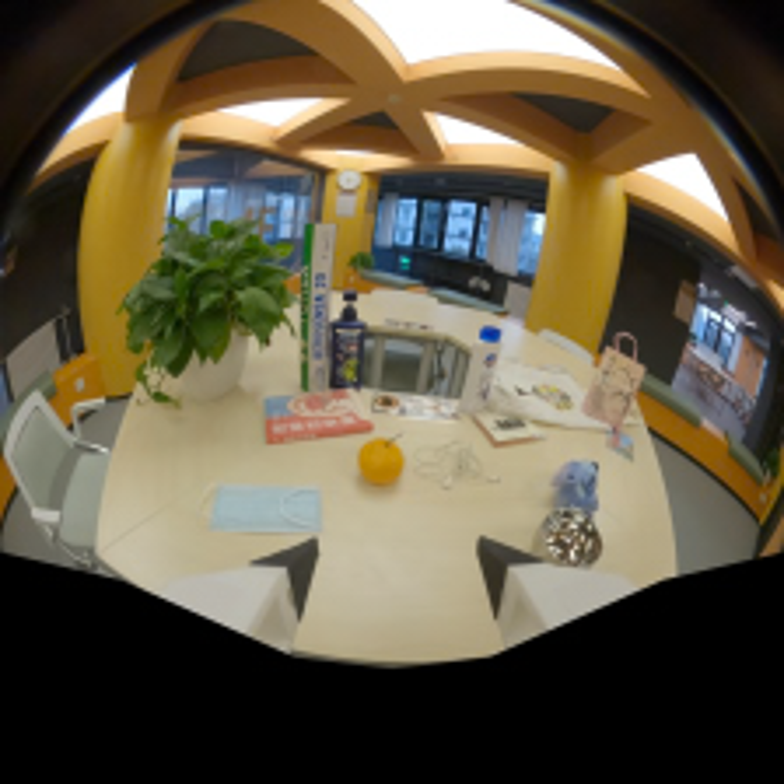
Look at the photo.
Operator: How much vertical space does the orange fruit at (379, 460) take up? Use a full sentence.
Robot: The orange fruit at (379, 460) stands 2.4 in high.
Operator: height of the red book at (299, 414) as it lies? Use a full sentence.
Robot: As it sits, the red book at (299, 414) is 0.6 in tall.
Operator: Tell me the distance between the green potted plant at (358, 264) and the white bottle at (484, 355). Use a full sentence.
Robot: Taking depth into account, the green potted plant at (358, 264) and the white bottle at (484, 355) are 180.3 in apart.
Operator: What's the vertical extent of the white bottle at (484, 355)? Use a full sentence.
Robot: As it sits, the white bottle at (484, 355) is 7.9 in tall.
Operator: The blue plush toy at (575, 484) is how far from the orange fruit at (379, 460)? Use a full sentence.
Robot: From the orange fruit at (379, 460) to the blue plush toy at (575, 484) it is 13.0 in.
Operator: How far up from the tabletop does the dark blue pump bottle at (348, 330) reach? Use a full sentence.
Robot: In this pose, the height of the dark blue pump bottle at (348, 330) is 8.7 in.
